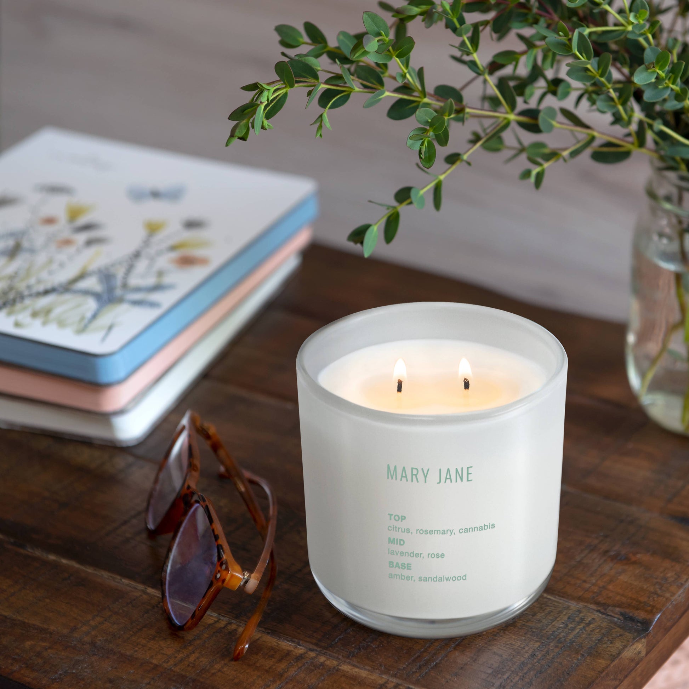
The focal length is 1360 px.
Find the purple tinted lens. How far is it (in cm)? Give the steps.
Location: (190, 565)
Edge pixels: (179, 624), (200, 505)
Size in pixels = √((200 − 179)² + (624 − 505)²) = 121 px
Physical size ≈ 4.6 cm
Distance = focal length × physical size ÷ size in pixels = 1360 × 4.6 ÷ 121 = 51.7 cm
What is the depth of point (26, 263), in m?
0.697
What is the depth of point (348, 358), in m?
0.506
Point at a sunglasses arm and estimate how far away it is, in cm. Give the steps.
Location: (246, 497)
Edge pixels: (195, 414), (274, 565)
Size in pixels = √((274 − 195)² + (565 − 414)²) = 170 px
Physical size ≈ 7.3 cm
Distance = focal length × physical size ÷ size in pixels = 1360 × 7.3 ÷ 170 = 58.4 cm
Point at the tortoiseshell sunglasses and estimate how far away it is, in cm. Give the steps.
Location: (204, 530)
Edge pixels: (187, 413), (235, 659)
Size in pixels = √((235 − 187)² + (659 − 413)²) = 251 px
Physical size ≈ 9.7 cm
Distance = focal length × physical size ÷ size in pixels = 1360 × 9.7 ÷ 251 = 52.6 cm
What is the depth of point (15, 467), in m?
0.619
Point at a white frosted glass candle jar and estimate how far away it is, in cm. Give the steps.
Location: (432, 465)
Edge pixels: (432, 302), (432, 636)
Size in pixels = 636 − 302 = 334 px
Physical size ≈ 11.8 cm
Distance = focal length × physical size ÷ size in pixels = 1360 × 11.8 ÷ 334 = 48.0 cm
